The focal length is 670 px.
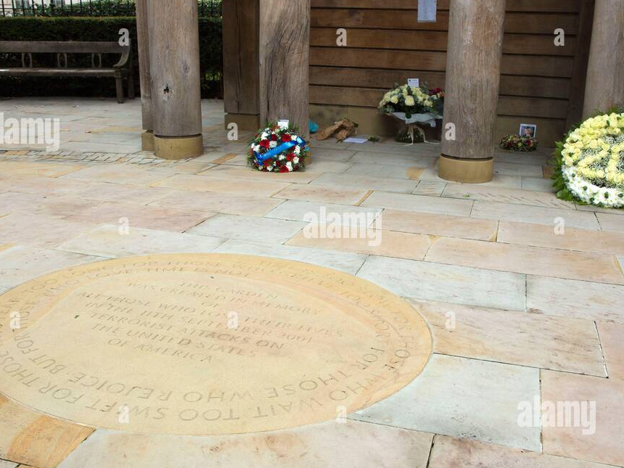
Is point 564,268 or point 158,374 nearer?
point 158,374

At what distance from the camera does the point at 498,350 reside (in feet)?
11.3

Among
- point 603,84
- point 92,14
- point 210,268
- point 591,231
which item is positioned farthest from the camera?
point 92,14

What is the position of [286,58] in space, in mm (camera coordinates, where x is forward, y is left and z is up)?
(7606, 277, 1975)

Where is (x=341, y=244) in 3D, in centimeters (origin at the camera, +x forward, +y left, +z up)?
(515, -23, -9)

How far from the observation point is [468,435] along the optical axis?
8.86 ft

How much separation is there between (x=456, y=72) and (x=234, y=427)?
5259 mm

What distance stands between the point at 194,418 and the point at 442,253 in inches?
108

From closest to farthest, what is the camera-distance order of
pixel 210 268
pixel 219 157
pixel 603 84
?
pixel 210 268, pixel 603 84, pixel 219 157

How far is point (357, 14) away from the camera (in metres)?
9.94

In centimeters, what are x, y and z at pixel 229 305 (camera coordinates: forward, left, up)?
(393, 48, -42)

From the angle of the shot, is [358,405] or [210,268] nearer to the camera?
[358,405]

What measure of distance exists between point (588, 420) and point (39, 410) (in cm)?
236

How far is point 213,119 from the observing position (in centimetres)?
1184

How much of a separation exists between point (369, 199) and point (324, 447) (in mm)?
4118

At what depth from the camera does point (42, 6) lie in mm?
17890

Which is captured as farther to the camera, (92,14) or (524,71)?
(92,14)

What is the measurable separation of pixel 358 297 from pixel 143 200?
308cm

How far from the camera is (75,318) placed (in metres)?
3.74

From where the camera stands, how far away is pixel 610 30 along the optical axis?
659 cm

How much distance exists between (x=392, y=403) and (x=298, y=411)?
425mm

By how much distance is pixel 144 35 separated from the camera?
27.8ft

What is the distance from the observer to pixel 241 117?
1055cm
